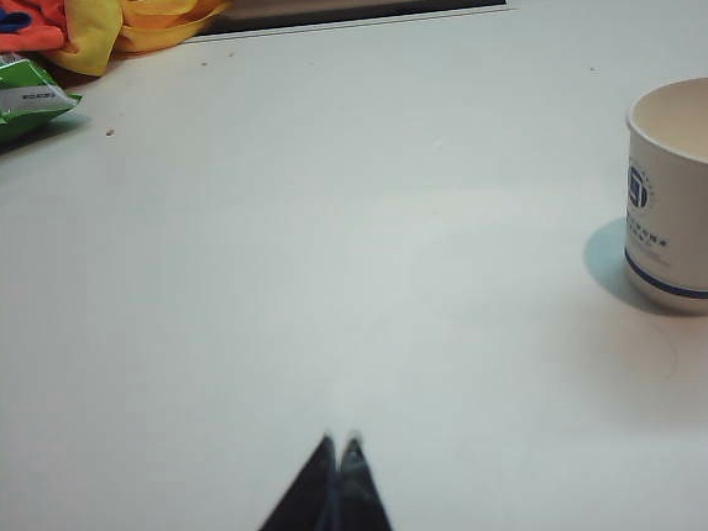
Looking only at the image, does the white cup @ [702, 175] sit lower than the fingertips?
no

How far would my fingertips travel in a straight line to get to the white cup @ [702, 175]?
6.8 in

